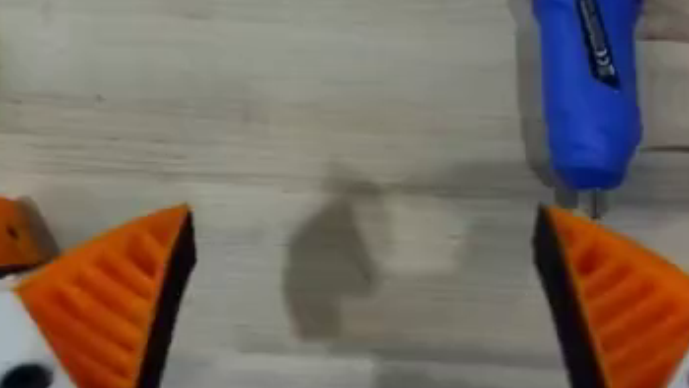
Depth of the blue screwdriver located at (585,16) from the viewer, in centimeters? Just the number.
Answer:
34.8
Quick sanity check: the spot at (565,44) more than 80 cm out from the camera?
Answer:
nope
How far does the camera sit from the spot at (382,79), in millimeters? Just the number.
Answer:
394
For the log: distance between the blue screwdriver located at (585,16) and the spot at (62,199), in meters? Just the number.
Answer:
0.292
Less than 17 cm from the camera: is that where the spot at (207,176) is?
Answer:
nope
